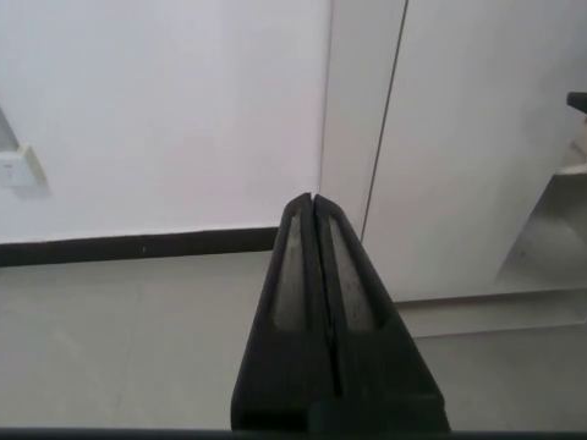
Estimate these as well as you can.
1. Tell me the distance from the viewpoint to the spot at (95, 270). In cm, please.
Somewhere near 80.1 cm.
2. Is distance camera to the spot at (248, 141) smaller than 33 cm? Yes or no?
No
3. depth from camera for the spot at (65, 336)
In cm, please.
About 70.3 cm.
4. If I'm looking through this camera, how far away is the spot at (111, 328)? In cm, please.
72.0 cm from the camera.
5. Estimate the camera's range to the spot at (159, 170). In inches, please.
Looks like 27.8 in.
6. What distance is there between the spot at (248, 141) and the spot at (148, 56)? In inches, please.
8.1 in
